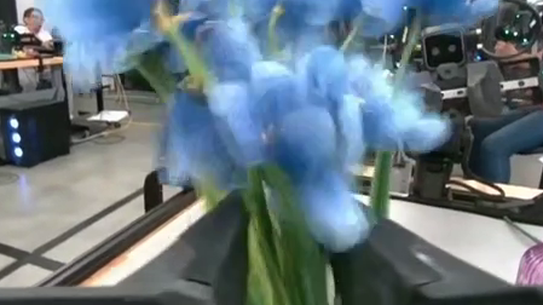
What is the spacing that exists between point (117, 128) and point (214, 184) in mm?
4763

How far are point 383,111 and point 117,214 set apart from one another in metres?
2.78

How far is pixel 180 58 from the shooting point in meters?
0.10

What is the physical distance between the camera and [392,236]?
3.05 inches

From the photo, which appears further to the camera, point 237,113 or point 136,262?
point 136,262

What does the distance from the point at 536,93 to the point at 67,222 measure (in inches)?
104.00

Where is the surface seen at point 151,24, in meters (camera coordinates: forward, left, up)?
(0.093, 0.029, 0.031)

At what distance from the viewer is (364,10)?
4.10 inches

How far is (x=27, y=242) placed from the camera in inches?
87.21

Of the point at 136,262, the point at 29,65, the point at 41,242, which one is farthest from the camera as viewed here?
the point at 29,65

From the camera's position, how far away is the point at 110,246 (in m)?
0.48

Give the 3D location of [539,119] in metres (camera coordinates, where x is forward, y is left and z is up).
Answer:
(1.991, -1.324, 0.166)

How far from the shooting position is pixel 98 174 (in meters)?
3.26

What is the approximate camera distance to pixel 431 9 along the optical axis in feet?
0.35

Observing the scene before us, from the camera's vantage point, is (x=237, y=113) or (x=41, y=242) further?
(x=41, y=242)

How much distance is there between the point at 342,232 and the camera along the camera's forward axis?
8.6 cm

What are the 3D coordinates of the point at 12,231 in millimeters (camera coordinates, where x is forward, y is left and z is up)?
(2324, 1595, -488)

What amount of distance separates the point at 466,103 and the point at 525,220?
0.844ft

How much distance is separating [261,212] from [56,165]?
3.87m

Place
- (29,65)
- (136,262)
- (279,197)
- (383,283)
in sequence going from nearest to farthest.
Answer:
(383,283), (279,197), (136,262), (29,65)

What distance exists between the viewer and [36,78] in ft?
12.06

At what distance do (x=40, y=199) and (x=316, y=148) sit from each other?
320.9cm

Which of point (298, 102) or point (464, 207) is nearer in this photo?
point (298, 102)
